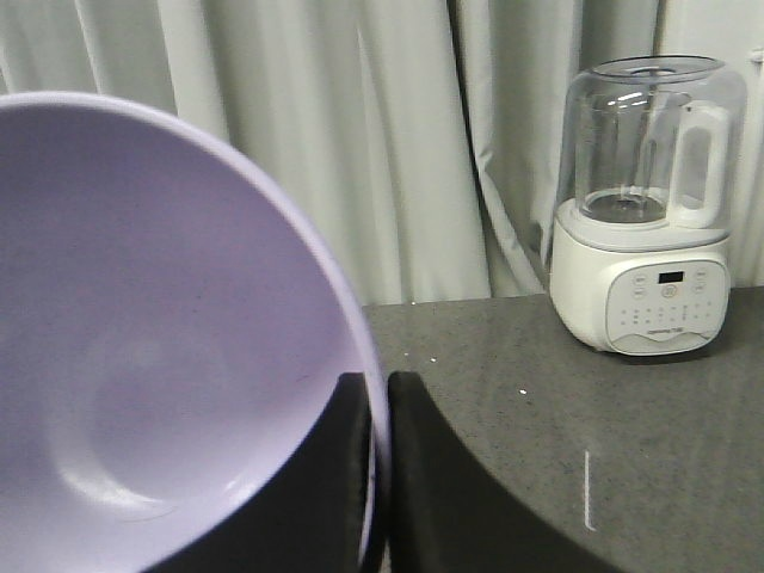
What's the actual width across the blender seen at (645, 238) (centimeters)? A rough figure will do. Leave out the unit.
24
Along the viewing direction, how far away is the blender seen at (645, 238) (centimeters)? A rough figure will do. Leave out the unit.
71
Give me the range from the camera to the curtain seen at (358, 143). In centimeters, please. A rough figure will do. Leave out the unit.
88
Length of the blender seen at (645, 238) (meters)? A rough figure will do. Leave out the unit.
0.40
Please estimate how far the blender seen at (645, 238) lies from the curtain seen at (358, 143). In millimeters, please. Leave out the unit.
415
